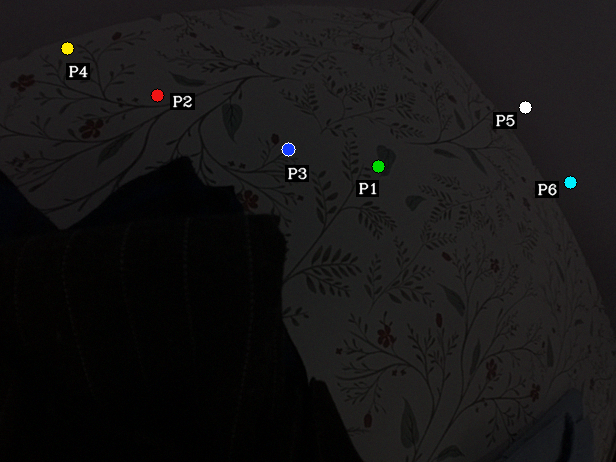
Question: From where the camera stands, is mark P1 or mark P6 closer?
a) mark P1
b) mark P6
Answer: a

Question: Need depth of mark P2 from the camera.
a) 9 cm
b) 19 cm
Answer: b

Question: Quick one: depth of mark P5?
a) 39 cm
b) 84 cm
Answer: a

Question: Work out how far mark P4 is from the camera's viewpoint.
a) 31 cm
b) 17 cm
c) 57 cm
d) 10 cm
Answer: b

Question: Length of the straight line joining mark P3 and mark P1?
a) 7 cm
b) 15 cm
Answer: a

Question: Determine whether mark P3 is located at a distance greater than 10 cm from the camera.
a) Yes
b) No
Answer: a

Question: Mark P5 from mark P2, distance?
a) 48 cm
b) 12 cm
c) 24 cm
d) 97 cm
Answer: a

